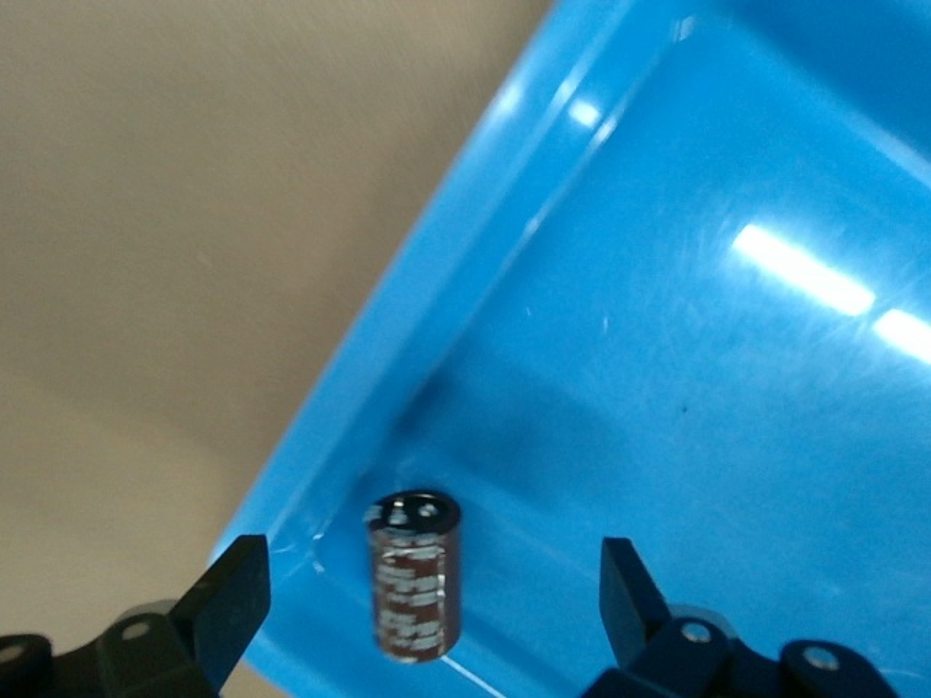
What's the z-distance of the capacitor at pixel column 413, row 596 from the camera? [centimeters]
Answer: 16.0 cm
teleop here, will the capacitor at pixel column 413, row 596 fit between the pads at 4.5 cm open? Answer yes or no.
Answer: yes
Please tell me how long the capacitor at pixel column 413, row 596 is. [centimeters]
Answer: 5.0 cm
